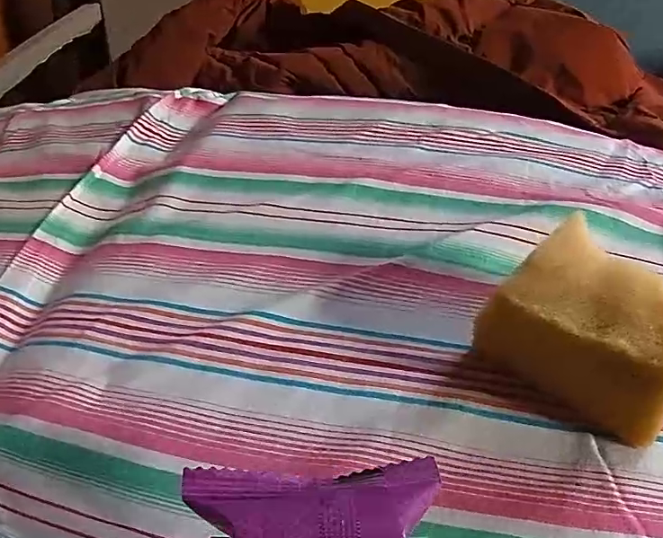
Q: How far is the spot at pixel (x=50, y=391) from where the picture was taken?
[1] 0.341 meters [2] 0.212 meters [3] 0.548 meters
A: 2
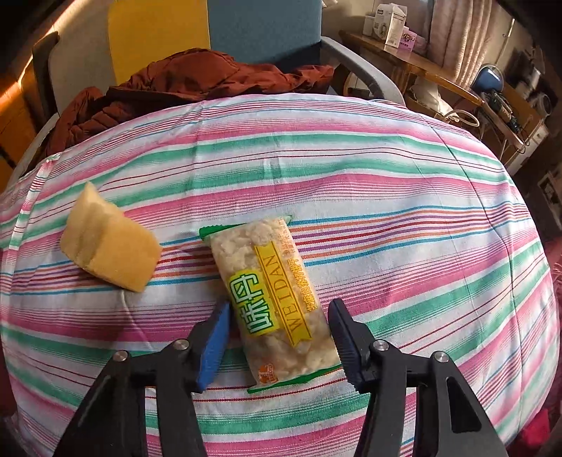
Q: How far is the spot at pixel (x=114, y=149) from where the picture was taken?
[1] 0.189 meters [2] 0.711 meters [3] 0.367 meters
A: 1
